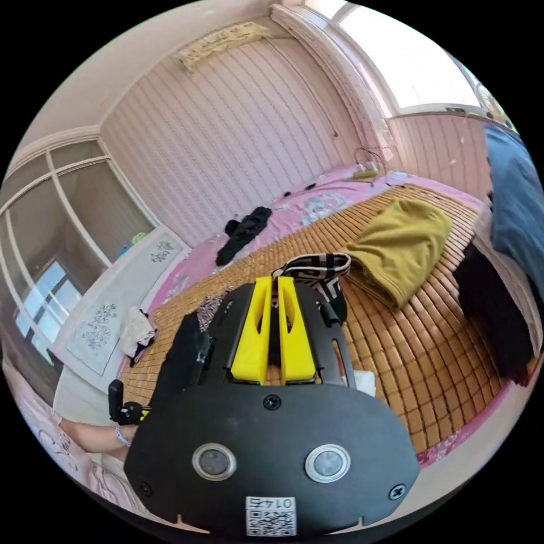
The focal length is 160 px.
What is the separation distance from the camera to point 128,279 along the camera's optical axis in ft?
3.363

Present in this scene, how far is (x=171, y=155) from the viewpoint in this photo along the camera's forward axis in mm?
1177

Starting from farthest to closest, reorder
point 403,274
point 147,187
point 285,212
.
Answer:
point 147,187 → point 285,212 → point 403,274

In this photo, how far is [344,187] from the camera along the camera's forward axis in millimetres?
860

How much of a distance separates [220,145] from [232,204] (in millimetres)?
632

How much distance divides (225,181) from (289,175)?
650 mm

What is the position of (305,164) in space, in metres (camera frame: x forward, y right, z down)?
(1.340, 0.351, -1.133)

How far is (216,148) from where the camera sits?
121.0 centimetres

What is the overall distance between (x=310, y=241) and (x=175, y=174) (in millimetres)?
1672

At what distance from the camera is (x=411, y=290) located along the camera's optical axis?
23.5 cm

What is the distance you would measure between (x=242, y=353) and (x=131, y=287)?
148.4 centimetres

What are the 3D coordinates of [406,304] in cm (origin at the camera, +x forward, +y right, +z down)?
(24.0, 26.5, 5.2)

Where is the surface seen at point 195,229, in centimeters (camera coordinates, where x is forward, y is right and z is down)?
(171.1, -88.4, -57.4)

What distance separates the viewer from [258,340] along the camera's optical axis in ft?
0.237

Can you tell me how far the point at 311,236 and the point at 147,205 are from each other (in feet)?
6.495

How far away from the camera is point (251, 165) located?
1342 millimetres

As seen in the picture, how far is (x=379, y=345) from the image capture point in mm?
230

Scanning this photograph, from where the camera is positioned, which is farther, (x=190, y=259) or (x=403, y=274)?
(x=190, y=259)

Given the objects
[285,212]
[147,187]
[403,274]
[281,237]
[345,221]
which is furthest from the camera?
[147,187]

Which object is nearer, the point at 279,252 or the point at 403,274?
the point at 403,274

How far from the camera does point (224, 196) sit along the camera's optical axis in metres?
1.516

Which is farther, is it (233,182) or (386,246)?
(233,182)

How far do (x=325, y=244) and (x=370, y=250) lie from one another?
8.35 inches
